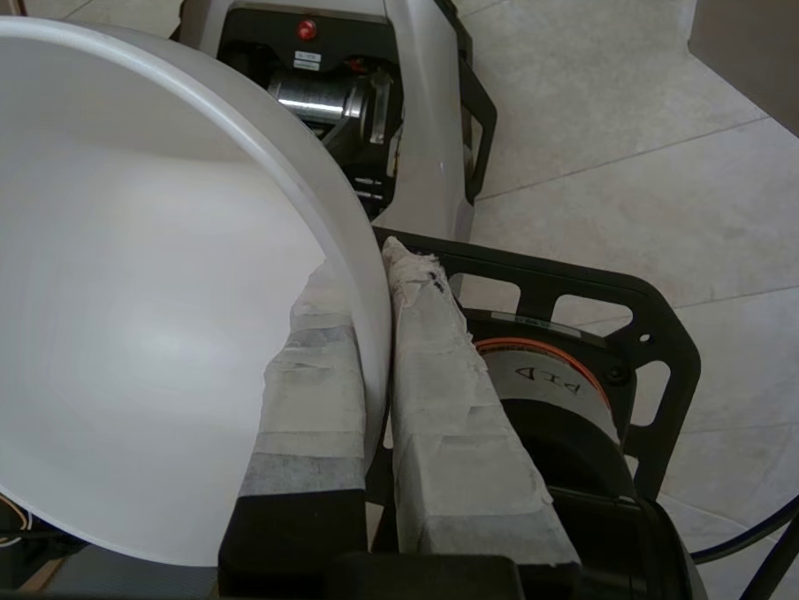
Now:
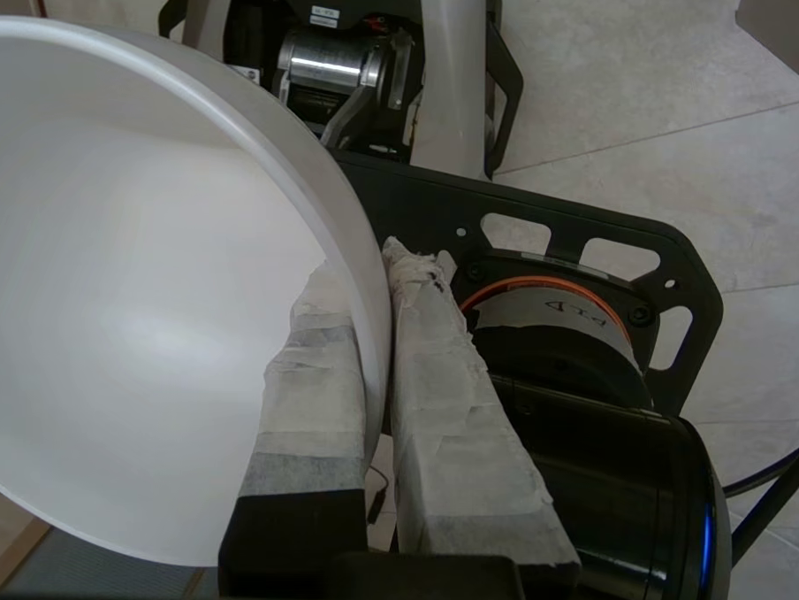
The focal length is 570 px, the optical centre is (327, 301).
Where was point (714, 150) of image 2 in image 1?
[681, 168]
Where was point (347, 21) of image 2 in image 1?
[329, 64]
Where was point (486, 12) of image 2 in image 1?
[458, 50]
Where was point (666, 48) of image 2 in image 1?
[628, 75]
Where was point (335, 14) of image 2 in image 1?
[317, 58]
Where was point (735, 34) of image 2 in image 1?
[690, 61]
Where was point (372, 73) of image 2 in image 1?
[354, 109]
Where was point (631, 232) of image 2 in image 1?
moved
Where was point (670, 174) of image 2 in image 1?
[642, 193]
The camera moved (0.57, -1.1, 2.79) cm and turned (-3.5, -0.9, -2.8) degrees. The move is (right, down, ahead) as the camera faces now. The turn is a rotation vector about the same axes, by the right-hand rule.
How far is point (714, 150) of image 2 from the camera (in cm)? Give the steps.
Match in image 1: (681, 168)
Lens distortion: small
Without the rotation = (681, 168) rotated by (3.5, 0.9, 2.8) degrees = (706, 147)
Parallax in x = 706 - 714 = -8 px, too small to triangulate
Depth by eye ~ 94.7 cm
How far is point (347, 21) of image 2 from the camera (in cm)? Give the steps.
Match in image 1: (329, 64)
Lens distortion: small
Without the rotation = (329, 64) rotated by (3.5, 0.9, 2.8) degrees = (351, 23)
Parallax in x = 351 - 347 = 4 px, too small to triangulate
Depth by eye ~ 81.8 cm
